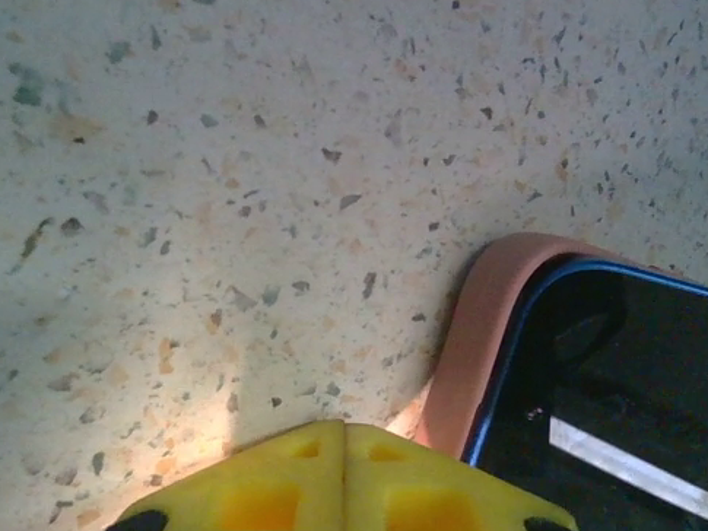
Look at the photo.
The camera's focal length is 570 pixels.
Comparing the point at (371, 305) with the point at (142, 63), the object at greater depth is the point at (371, 305).
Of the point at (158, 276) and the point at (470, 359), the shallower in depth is the point at (158, 276).
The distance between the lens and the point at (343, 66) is 8.0 cm.
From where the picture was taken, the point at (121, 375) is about 7.3 cm away.
